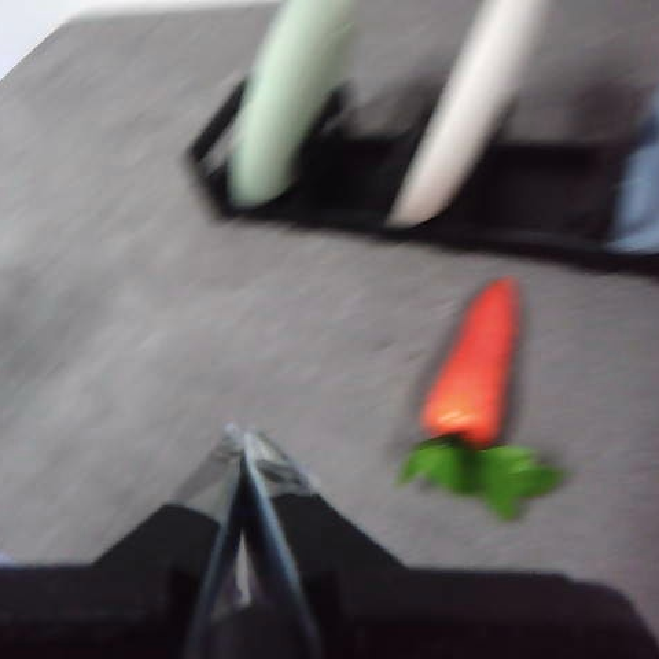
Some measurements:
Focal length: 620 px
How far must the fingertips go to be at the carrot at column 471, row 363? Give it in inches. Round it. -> 11 in.
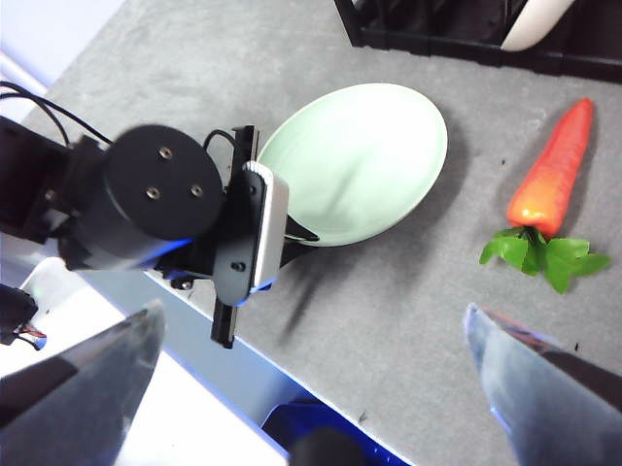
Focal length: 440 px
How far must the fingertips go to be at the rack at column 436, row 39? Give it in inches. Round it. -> 16 in.
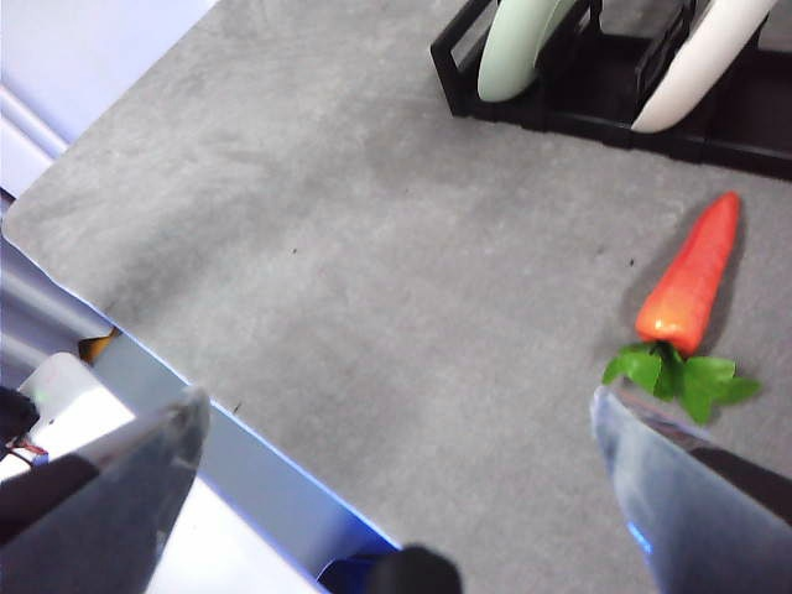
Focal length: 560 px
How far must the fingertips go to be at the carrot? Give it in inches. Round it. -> 11 in.
